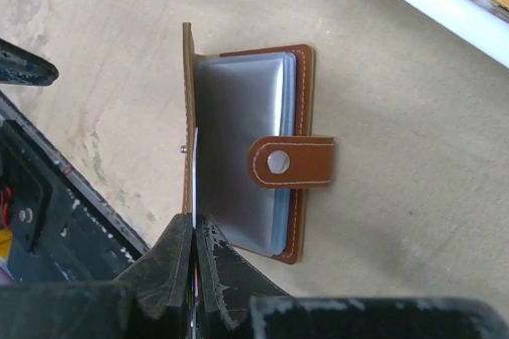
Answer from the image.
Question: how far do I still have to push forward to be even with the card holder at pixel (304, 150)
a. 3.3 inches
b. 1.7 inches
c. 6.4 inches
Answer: b

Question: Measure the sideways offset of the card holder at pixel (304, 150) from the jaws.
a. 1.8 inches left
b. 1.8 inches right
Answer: b

